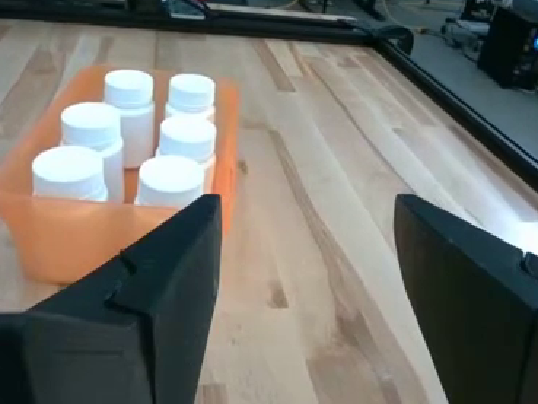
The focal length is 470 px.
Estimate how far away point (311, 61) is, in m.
0.674
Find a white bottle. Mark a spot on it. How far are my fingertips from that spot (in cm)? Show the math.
Where the fingertips would meet: at (319, 222), depth ≈ 10.9 cm
White bottle: at (129, 83), depth ≈ 33.3 cm
Forward = object depth − fingertip depth = 33.3 − 10.9 = 22.4 cm
Right of the fingertips ≈ -11.2 cm
Down from the fingertips ≈ -6.0 cm
Straight-line distance = √(forward² + right² + down²) = √(22.4² + (-11.2)² + (-6.0)²) = 25.8 cm
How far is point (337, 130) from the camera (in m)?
0.497
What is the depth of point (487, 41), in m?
3.177
